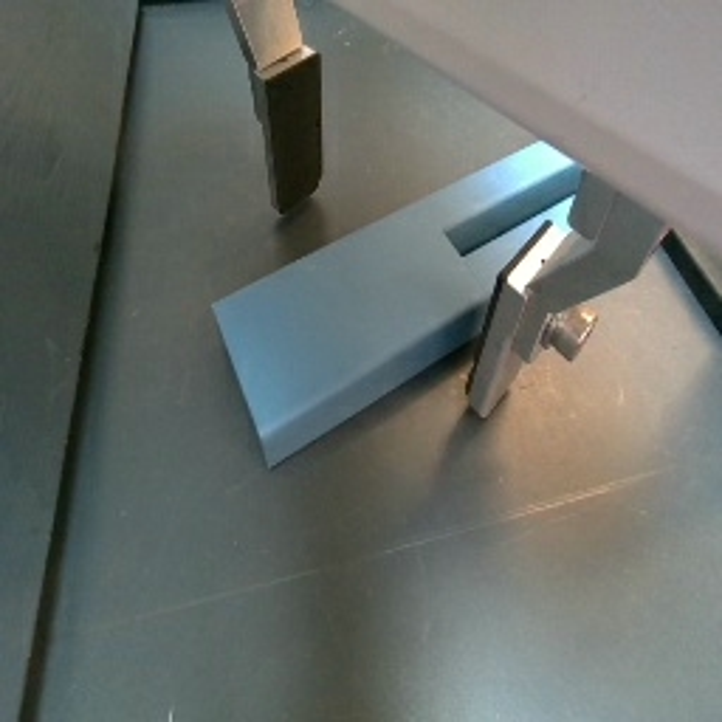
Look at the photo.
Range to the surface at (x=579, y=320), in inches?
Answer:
approximately 4 in
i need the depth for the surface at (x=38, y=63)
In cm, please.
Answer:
approximately 16 cm
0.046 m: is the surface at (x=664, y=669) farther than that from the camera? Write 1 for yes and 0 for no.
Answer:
1
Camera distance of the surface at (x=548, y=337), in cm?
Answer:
approximately 10 cm
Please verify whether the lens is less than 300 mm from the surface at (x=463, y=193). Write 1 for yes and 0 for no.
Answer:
1
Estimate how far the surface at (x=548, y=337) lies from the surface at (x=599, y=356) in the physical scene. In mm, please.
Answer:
approximately 55 mm
